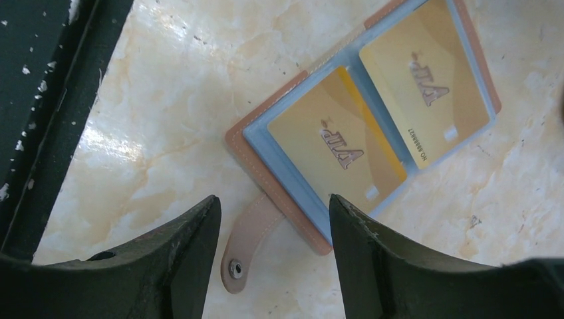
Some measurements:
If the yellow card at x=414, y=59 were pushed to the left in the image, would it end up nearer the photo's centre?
yes
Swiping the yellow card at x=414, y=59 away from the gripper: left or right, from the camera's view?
right
